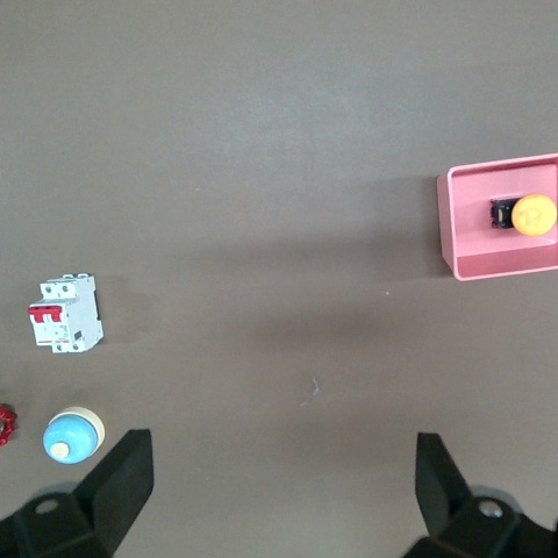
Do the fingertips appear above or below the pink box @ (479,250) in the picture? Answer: Below.
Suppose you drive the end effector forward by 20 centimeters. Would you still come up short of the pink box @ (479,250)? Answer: Yes.
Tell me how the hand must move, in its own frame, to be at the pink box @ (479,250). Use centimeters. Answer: 19.3 centimeters right, 5.4 centimeters up, 34.1 centimeters forward.
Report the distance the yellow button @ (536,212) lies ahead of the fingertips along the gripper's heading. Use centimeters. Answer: About 25.5 centimeters.
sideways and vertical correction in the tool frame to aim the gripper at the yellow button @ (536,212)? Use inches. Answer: 8.4 inches right, 3.7 inches up.
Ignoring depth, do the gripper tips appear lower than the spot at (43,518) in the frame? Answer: No.
